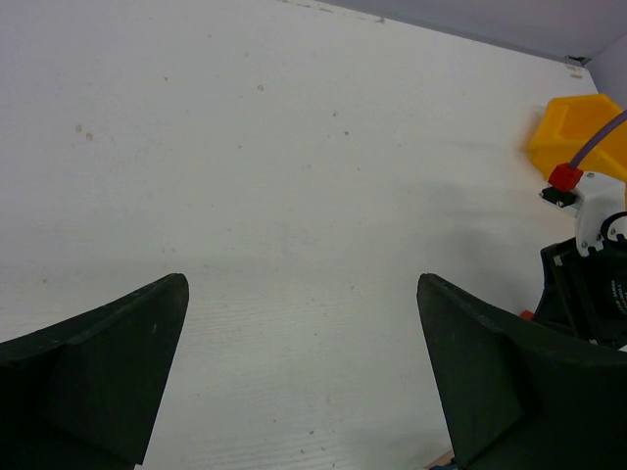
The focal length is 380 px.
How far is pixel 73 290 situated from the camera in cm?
29.4

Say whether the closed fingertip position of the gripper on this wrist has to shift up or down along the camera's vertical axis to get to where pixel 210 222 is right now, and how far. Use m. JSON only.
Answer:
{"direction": "up", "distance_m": 0.039}

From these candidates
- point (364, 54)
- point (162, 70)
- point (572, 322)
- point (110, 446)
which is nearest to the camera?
point (110, 446)

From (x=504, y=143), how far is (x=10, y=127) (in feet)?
1.901

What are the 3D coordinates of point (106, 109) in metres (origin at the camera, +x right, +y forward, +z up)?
(-0.201, 0.356, 0.121)

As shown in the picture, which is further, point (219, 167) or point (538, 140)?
point (538, 140)

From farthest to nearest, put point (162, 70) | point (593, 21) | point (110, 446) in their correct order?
point (593, 21)
point (162, 70)
point (110, 446)

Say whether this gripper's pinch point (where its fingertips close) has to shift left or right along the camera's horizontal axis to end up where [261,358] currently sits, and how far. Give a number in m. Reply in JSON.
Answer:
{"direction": "left", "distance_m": 0.042}

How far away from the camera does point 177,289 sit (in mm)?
141

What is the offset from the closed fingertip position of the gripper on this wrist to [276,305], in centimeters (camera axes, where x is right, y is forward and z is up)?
(-3.1, 19.9, -3.6)

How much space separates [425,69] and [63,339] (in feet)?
1.877

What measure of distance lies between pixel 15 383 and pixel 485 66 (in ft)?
2.266

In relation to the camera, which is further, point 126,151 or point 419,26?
point 419,26

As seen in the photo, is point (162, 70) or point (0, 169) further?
point (162, 70)

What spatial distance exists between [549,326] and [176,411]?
0.338 metres

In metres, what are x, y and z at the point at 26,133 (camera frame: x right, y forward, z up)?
(-0.251, 0.323, 0.089)

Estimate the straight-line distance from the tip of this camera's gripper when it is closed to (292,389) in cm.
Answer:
20.7

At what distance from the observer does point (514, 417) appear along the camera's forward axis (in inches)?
2.98

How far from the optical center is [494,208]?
49.6cm

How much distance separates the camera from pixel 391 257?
0.410 metres

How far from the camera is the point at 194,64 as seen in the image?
0.408m

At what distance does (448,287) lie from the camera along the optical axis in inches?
4.80

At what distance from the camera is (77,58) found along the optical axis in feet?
1.193

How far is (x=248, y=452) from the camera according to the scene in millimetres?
297

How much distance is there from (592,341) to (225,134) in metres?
0.389

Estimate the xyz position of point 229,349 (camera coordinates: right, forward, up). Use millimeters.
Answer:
(-75, 319, -93)

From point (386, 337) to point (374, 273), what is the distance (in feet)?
0.213
